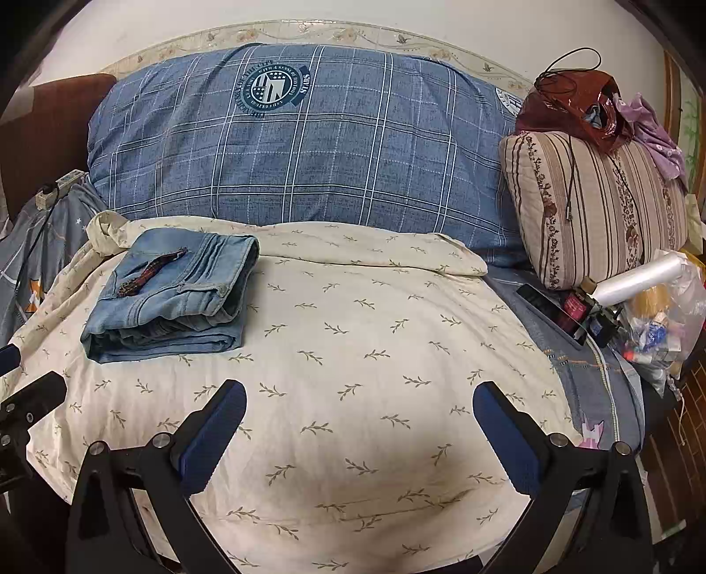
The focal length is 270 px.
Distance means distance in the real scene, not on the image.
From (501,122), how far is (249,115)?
22.24 inches

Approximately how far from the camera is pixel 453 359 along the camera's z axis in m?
0.284

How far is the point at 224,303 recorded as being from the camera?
250mm

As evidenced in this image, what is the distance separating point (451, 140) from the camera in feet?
1.541

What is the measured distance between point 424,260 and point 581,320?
13.43 inches

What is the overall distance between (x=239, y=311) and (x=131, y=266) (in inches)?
6.78

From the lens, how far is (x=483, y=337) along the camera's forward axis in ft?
1.034

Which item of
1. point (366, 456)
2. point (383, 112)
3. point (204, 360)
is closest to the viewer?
point (366, 456)

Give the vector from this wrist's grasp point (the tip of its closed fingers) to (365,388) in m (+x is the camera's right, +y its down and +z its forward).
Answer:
(0.008, 0.046, 0.123)

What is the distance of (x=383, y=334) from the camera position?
0.303 metres

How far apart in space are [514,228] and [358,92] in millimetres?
459

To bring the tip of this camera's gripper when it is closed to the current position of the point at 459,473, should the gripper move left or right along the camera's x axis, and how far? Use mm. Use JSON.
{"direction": "right", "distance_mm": 90}

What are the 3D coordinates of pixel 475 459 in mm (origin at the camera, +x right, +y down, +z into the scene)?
(110, 145, 203)

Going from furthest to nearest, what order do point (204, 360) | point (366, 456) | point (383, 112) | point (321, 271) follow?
point (383, 112), point (321, 271), point (204, 360), point (366, 456)

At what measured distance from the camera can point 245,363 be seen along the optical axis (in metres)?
0.252

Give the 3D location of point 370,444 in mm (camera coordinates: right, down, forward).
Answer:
(13, 123, 212)

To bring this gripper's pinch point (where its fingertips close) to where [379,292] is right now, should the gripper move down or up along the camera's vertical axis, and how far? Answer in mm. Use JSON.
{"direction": "up", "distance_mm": 49}

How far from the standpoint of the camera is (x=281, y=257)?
0.424 m

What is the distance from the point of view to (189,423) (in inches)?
2.81

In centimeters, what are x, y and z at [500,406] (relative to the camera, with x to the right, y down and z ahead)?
(5.1, 3.7, 8.2)

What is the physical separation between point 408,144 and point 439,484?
1.821 feet

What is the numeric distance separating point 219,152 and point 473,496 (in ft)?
2.178

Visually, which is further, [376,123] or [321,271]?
[376,123]

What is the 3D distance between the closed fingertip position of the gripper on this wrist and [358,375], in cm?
13.8

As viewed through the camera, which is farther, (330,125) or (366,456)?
(330,125)

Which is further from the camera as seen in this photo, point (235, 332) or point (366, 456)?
point (235, 332)

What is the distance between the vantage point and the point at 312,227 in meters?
0.491
